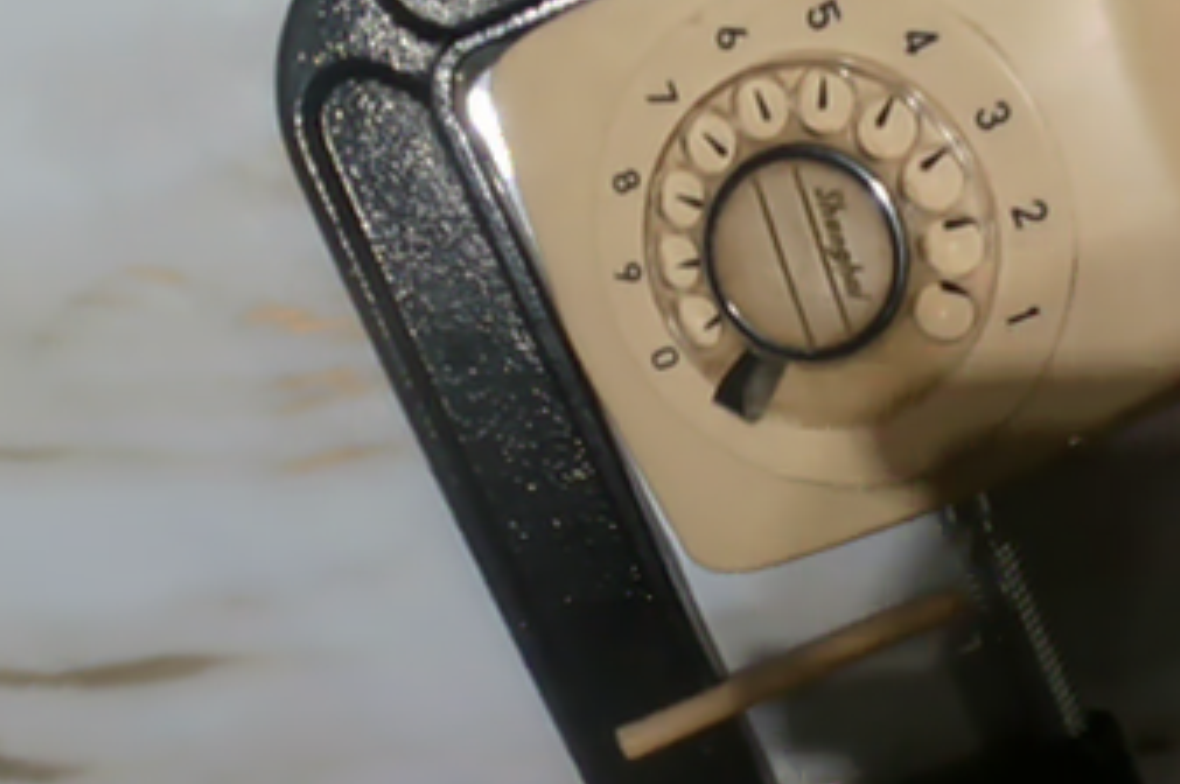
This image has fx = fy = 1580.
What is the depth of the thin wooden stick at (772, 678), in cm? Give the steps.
Physical span ~ 10.0 cm
Edge pixels: (622, 744), (965, 594)
Span in pixels = sqrt((965 - 622)**2 + (744 - 594)**2) = 374 px
Depth = focal length * physical span / span in pixels = 1580 * 10.0 / 374 = 42.2 cm
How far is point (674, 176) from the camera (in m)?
0.348
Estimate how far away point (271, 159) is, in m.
0.403
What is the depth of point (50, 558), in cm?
41.5
